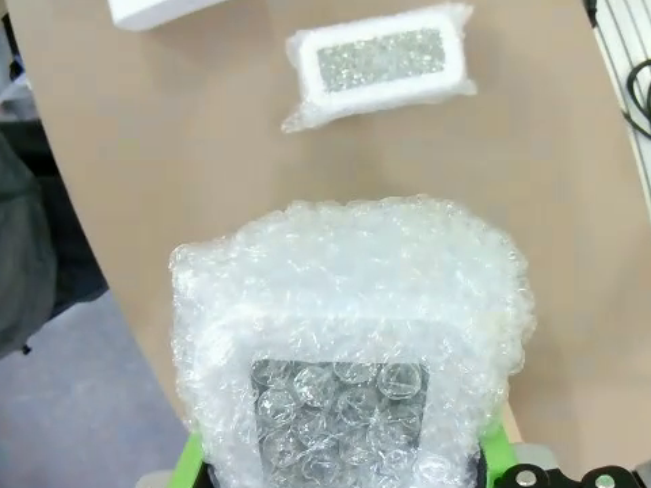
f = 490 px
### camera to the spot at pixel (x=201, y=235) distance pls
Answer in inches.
Its depth is about 20in.

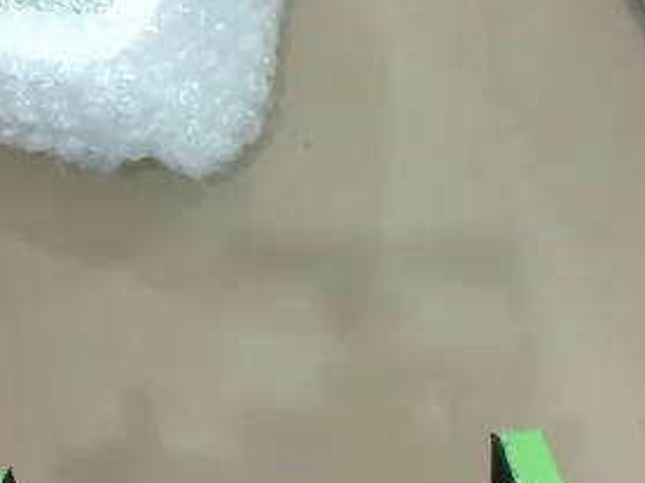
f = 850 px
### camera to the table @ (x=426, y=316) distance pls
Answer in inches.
Its depth is about 10in.

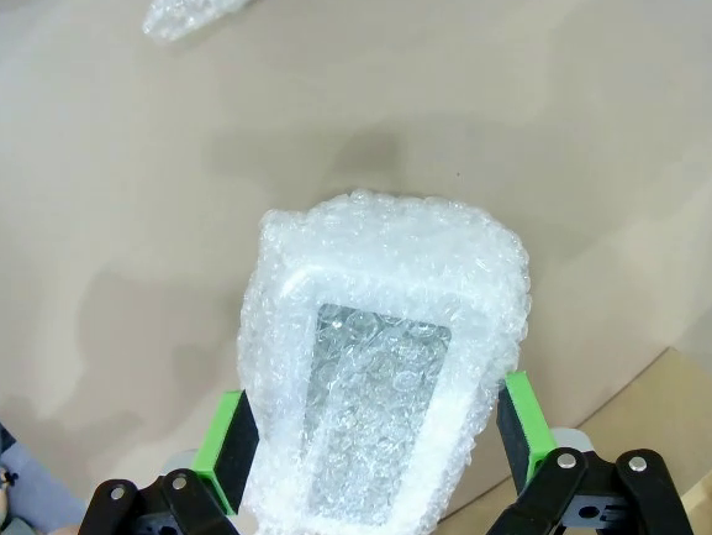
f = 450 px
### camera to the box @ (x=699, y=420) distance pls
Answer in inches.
Its depth is about 6in.

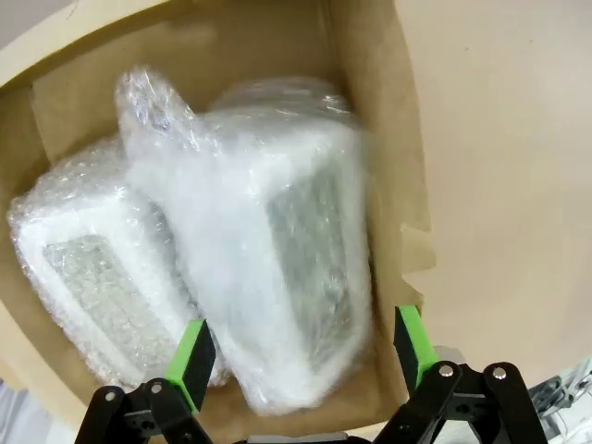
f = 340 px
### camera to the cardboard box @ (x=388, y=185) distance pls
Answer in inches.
Its depth is about 5in.

